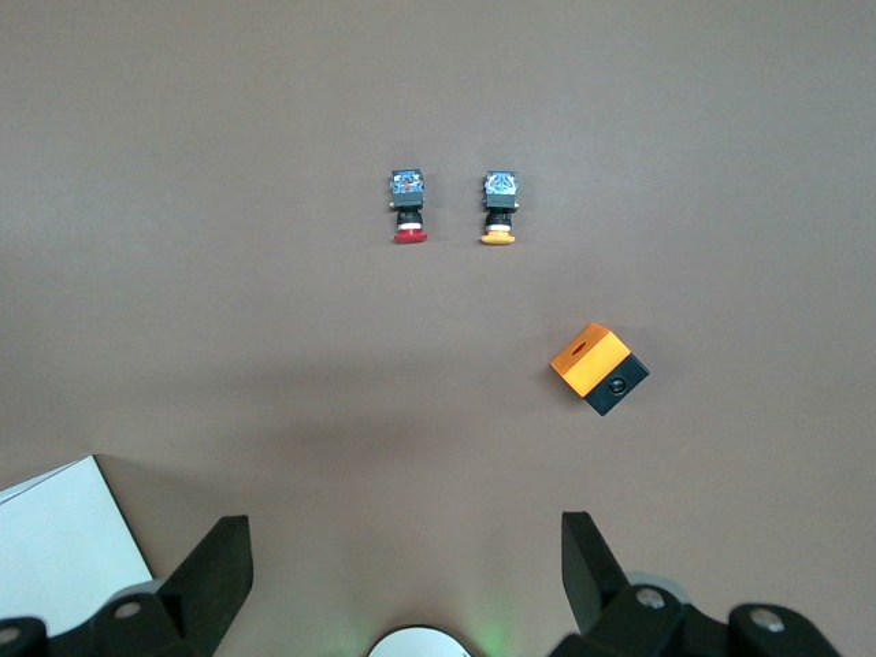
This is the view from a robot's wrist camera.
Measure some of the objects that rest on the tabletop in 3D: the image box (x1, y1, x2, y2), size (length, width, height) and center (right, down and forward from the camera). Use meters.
- orange and black block: [550, 323, 650, 416], [0.074, 0.072, 0.077], [0.178, 0.041, 0.603] m
- orange and black block: [480, 171, 519, 245], [0.080, 0.038, 0.025], [0.069, -0.136, 0.605] m

